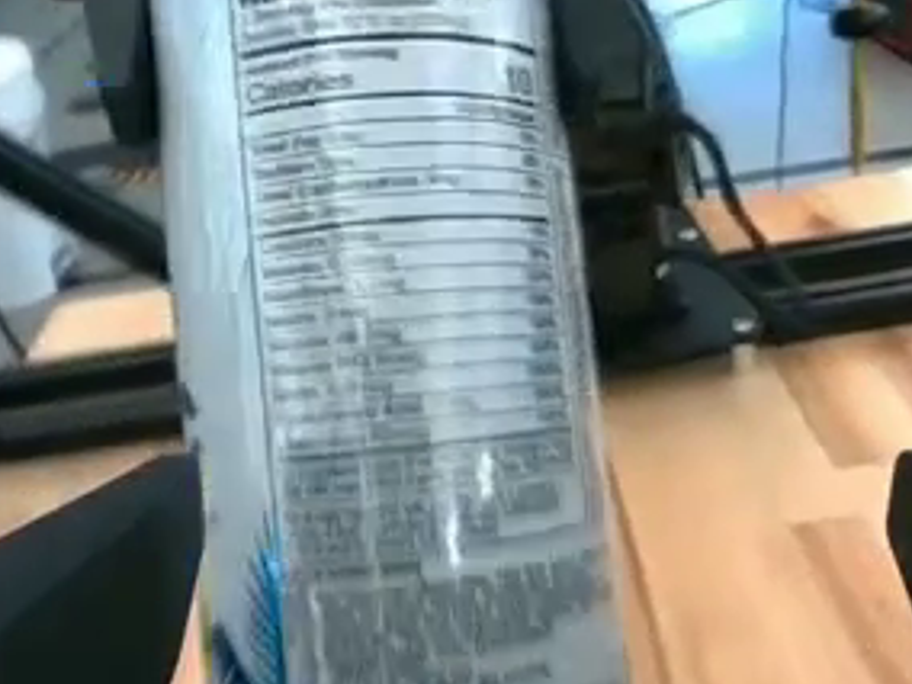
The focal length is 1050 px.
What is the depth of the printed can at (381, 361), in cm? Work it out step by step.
Physical size ≈ 5.3 cm
Opposite edges: (182, 380), (591, 343)
Size in pixels = √((591 − 182)² + (380 − 343)²) = 411 px
Distance from the camera = focal length × physical size ÷ size in pixels = 1050 × 5.3 ÷ 411 = 13.5 cm
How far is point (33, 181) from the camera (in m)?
0.478
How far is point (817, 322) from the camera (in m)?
0.538
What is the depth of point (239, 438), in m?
0.127
